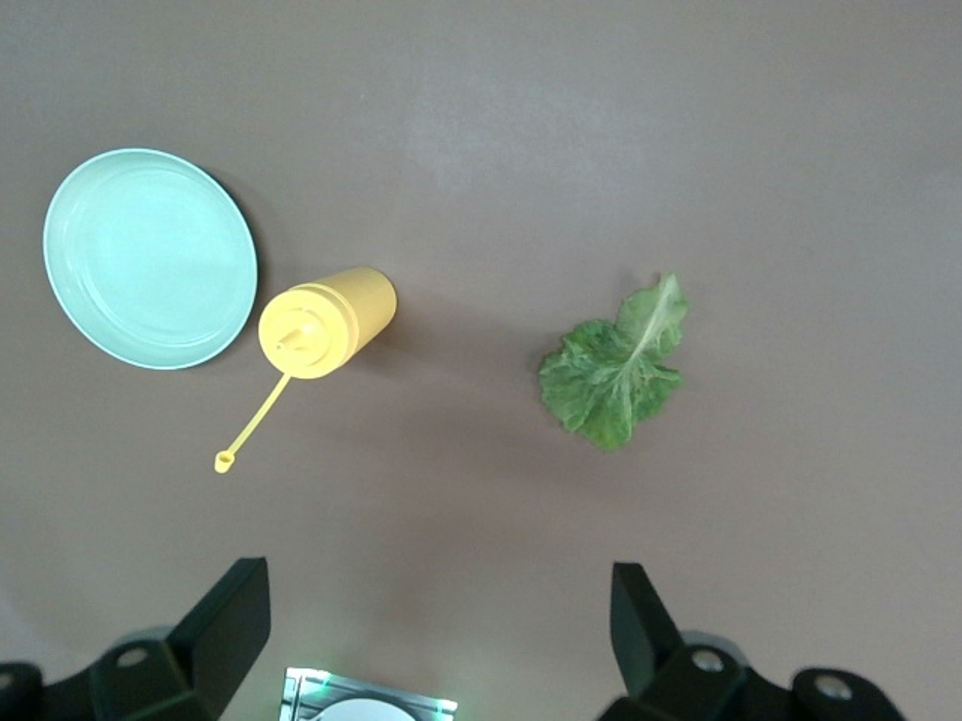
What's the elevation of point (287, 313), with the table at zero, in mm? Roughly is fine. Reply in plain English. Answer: Its height is 166 millimeters.
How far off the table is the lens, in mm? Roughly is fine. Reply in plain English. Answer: It's 537 millimeters up.
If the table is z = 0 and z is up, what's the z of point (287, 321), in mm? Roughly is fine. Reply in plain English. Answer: Its height is 167 millimeters.
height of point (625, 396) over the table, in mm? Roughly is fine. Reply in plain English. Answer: Its height is 16 millimeters.
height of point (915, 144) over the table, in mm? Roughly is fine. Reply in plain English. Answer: It's 0 millimeters up.
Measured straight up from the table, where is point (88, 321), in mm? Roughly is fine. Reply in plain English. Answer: Its height is 16 millimeters.
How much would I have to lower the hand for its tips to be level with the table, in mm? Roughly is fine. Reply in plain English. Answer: I'd estimate 394 millimeters.
